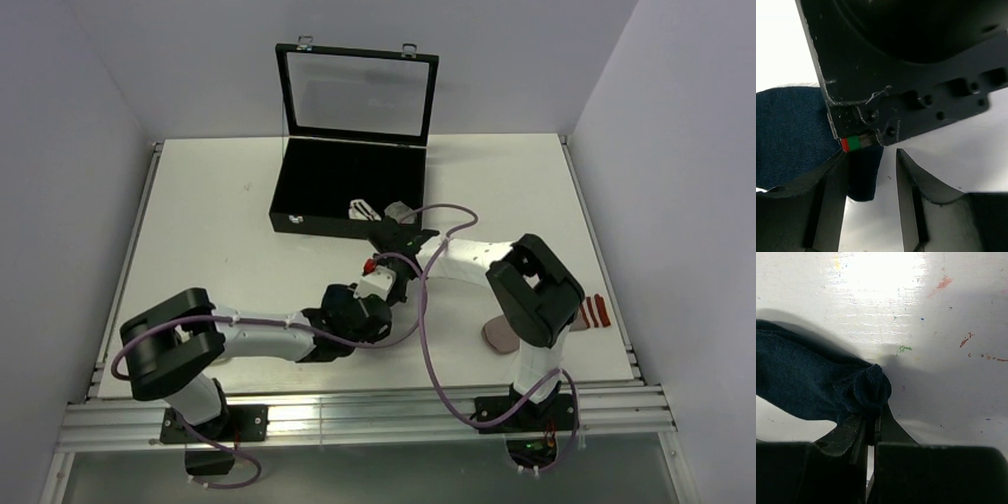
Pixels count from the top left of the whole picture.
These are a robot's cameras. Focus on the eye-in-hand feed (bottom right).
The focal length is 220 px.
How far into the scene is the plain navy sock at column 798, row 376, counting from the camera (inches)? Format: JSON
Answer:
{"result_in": 6}
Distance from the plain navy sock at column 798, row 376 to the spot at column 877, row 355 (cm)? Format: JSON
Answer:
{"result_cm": 6}
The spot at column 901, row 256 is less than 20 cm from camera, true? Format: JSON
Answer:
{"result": true}
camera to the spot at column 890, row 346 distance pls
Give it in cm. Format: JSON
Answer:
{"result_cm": 12}
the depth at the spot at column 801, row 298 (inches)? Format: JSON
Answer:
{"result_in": 5}
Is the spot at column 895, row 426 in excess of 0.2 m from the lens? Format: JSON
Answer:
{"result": false}
